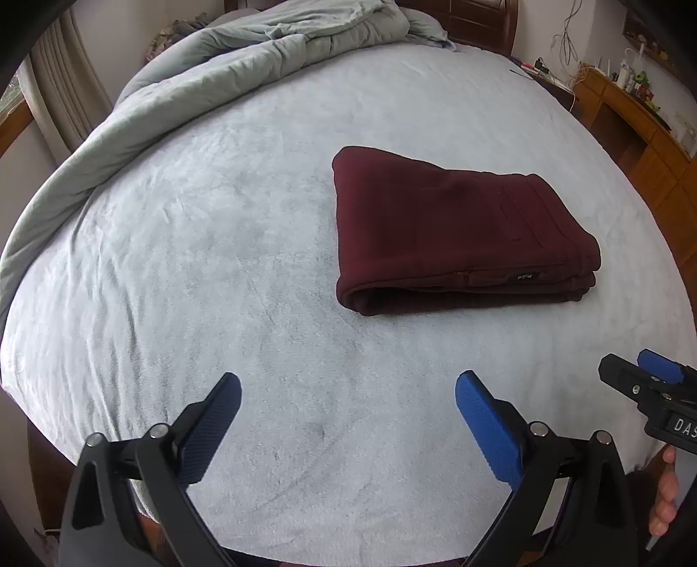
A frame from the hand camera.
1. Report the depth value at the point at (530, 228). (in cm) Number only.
23.6
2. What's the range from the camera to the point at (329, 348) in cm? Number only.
24.3
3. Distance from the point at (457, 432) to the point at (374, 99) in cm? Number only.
67.5
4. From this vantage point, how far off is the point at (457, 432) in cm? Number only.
20.3
